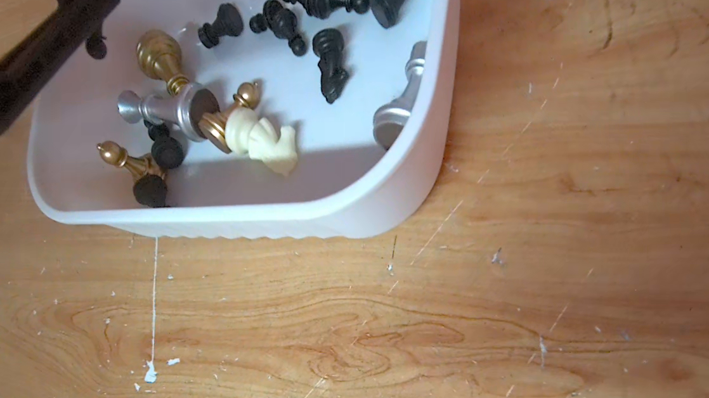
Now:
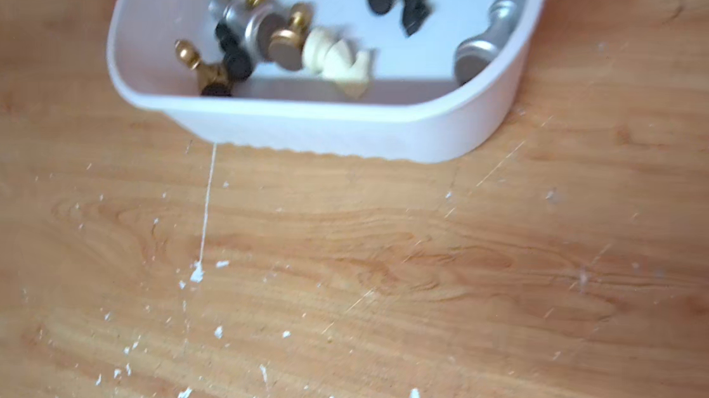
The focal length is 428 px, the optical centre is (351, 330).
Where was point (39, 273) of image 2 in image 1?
[5, 385]
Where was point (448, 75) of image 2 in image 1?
[371, 141]
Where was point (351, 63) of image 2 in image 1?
[275, 140]
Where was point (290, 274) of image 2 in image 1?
[240, 367]
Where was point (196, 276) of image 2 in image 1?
[150, 376]
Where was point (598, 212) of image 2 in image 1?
[550, 272]
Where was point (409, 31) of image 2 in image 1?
[330, 98]
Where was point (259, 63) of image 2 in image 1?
[192, 145]
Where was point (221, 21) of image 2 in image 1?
[142, 115]
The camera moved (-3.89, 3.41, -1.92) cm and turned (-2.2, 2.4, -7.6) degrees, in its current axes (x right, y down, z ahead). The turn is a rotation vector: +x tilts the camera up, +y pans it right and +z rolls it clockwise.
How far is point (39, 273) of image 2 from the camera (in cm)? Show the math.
Match in image 1: (5, 385)
Lens distortion: small
Corrected for the turn = (5, 385) rotated by (2.2, -2.4, 7.6) degrees = (-28, 321)
Parallax in x = -28 - 39 = -67 px
Pixels from centre = -28 - 351 = -379 px
Depth = (focal length · move right - pixels from centre · move ahead) / parallax = (428 · (-3.89) - (-379) · (-1.92)) / (-67) = (-1664.92 - 727.68) / (-67) = -2392.6 / (-67) = 35.7 cm
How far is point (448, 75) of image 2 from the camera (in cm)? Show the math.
Match in image 1: (371, 141)
Lens distortion: small, but non-square pixels can throw off triangulation
Depth ≈ 24.3 cm
